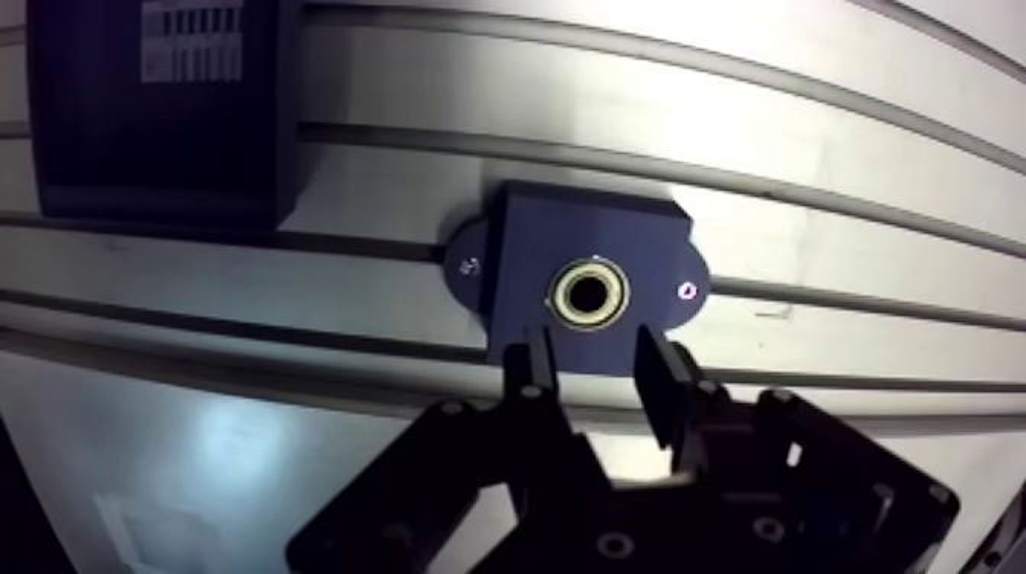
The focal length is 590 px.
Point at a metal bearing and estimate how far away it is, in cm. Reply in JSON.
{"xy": [590, 292], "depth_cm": 23.6}
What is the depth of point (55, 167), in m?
0.209
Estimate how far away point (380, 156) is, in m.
0.235
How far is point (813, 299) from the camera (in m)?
0.270
